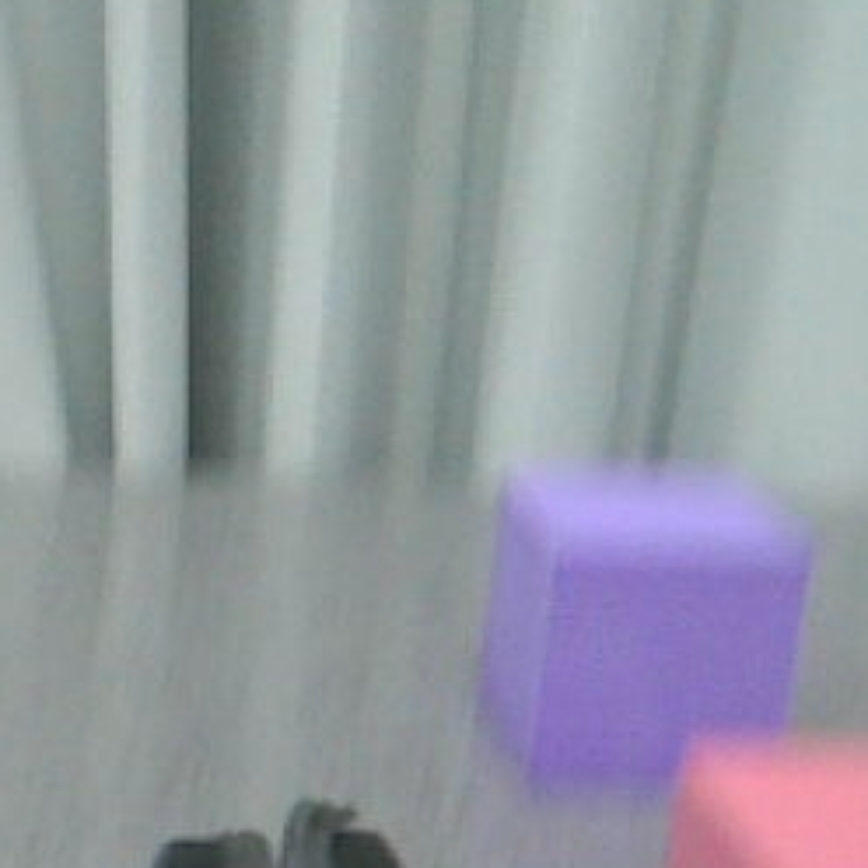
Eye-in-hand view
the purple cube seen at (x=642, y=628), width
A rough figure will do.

0.08 metres

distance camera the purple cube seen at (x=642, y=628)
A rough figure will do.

0.40 metres

